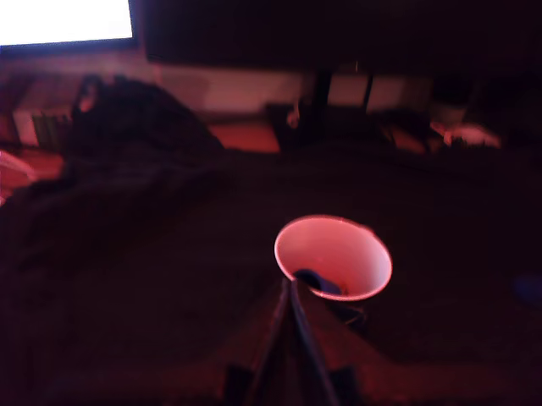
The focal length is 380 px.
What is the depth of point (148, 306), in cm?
30.9
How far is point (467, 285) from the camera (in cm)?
36.0
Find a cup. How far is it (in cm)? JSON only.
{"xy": [373, 244], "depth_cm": 28.5}
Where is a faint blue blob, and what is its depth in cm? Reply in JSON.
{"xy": [526, 290], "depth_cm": 36.0}
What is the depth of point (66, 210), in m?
0.38
